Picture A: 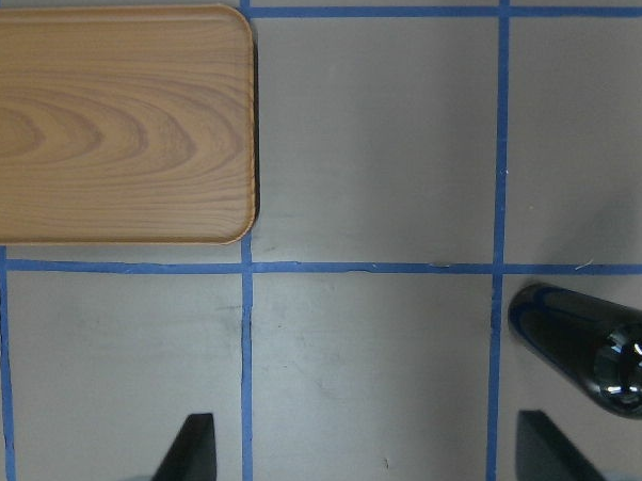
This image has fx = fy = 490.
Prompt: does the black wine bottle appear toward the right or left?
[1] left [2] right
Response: [2]

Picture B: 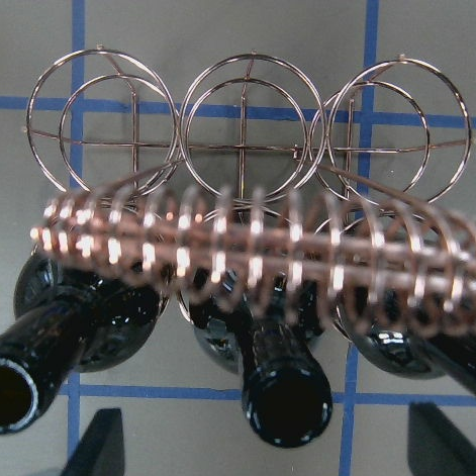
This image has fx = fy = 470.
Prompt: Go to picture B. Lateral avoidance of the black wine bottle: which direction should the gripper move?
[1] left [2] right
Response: [2]

